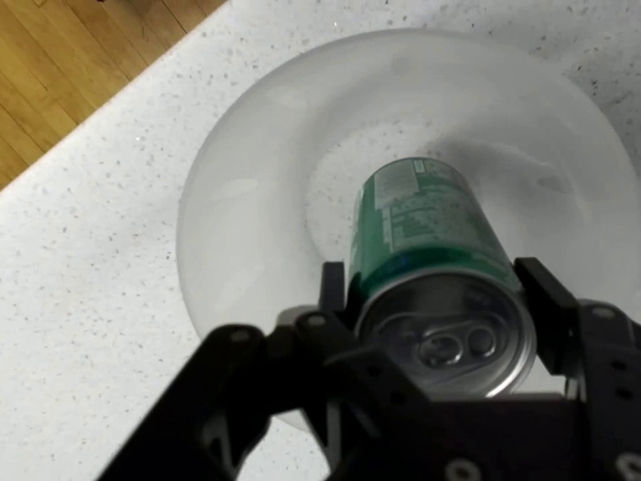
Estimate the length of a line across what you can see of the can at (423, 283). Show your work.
Physical size ≈ 4.8 cm
Edge pixels: (355, 305), (508, 258)
Size in the image = sqrt((508 - 355)^2 + (305 - 258)^2) = 160 px
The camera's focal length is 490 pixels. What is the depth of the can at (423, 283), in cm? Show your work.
Depth = focal length * physical size / size in the image = 490 * 4.8 / 160 = 14.7 cm
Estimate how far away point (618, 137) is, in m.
0.268
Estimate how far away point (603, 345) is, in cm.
10.6
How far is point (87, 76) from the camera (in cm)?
108.6
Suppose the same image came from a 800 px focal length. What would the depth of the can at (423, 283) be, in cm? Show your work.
Depth = focal length * physical size / size in the image = 800 * 4.8 / 160 = 24.0 cm
